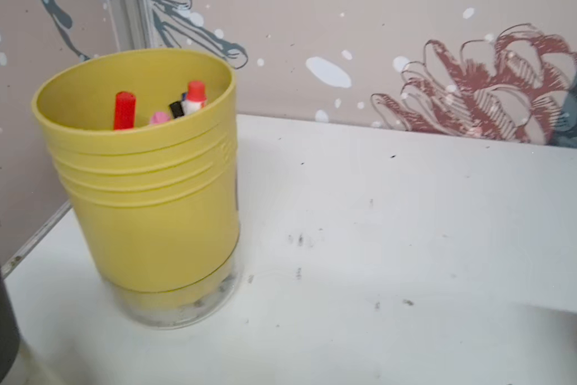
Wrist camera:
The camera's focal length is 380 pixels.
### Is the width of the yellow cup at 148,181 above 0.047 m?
Yes

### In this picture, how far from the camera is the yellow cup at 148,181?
191 mm

